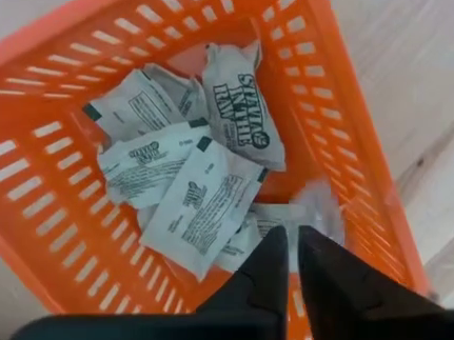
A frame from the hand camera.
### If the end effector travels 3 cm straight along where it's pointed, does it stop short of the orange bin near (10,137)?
No.

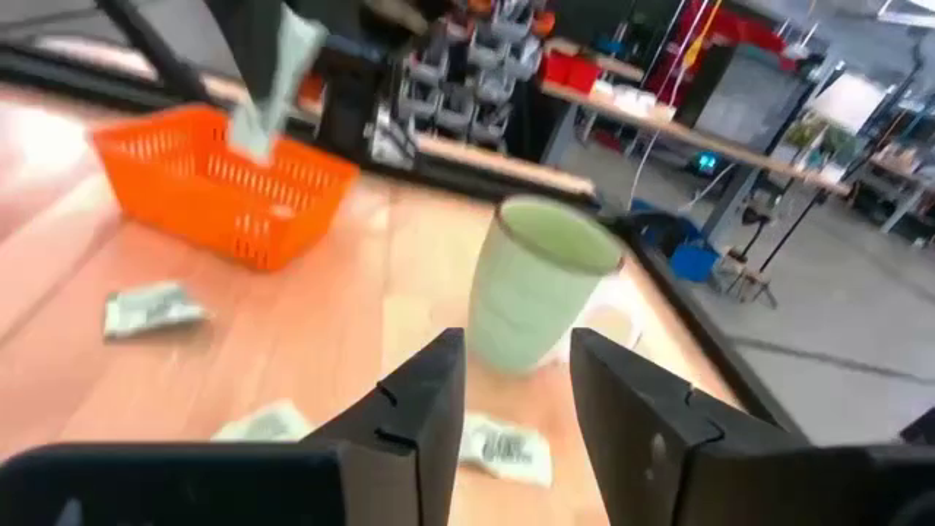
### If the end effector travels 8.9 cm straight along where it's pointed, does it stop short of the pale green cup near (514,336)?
Yes.

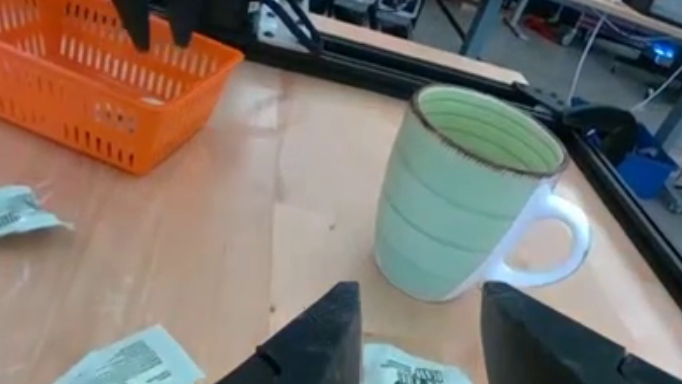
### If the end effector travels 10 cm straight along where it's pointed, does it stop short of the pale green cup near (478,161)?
Yes.

